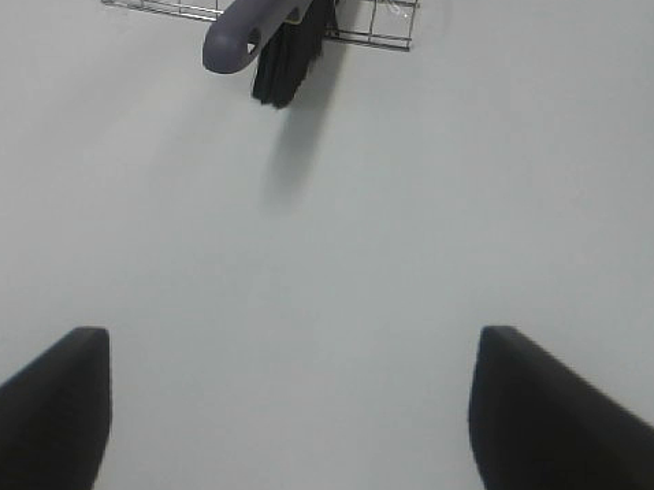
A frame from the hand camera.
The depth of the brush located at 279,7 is 17.3 inches.
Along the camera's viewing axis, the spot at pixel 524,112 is 23.1 inches out.
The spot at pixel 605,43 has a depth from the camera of 26.1 inches.
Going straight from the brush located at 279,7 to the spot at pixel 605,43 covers 14.8 inches.
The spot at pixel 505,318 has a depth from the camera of 17.7 inches.
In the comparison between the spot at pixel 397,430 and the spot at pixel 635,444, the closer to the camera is the spot at pixel 635,444.
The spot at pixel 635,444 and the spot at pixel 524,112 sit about 21.1 inches from each other.
